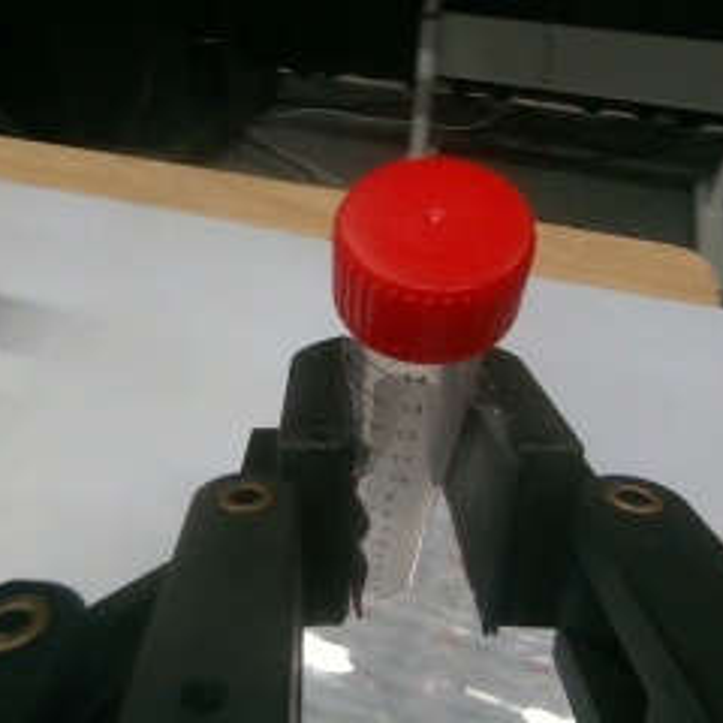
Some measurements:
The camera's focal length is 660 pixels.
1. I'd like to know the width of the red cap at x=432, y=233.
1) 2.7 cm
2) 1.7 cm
2) 1.7 cm
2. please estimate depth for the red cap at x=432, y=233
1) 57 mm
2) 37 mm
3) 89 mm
1) 57 mm
